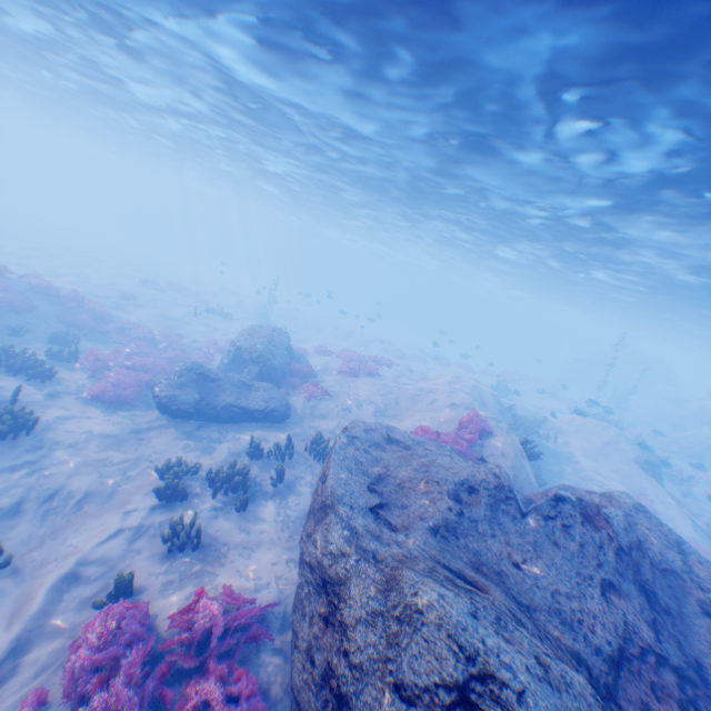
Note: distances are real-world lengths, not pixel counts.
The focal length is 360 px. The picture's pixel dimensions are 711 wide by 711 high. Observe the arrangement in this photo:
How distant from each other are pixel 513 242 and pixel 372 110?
1637 centimetres

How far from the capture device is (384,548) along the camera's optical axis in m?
5.41

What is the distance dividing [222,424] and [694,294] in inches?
1152

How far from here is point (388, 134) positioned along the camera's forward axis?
1498 centimetres

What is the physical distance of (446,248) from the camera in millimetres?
37781

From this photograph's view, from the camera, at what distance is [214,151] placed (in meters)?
29.8

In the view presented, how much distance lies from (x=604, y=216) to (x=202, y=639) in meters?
19.8

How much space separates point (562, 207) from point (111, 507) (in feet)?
65.9

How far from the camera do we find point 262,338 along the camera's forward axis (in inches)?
703

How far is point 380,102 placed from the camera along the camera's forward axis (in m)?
12.6

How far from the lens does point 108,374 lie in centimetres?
1457

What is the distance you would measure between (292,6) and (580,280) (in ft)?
98.5

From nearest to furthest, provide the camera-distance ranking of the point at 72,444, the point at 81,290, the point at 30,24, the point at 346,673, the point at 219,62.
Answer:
the point at 346,673 → the point at 72,444 → the point at 219,62 → the point at 30,24 → the point at 81,290

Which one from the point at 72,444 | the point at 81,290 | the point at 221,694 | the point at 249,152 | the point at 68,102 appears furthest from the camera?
the point at 68,102

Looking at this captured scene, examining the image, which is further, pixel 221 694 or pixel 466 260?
pixel 466 260

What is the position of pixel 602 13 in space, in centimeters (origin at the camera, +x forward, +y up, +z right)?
(661, 635, 460)

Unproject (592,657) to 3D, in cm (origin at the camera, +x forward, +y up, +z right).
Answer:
(488, -414, 326)

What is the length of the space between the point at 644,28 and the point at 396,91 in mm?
6856

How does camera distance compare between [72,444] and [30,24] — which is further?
[30,24]

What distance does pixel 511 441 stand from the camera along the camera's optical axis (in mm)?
12312

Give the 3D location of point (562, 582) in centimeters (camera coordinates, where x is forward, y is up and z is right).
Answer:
(573, -366, 334)

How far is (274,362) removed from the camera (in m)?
17.1

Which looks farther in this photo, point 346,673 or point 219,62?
point 219,62
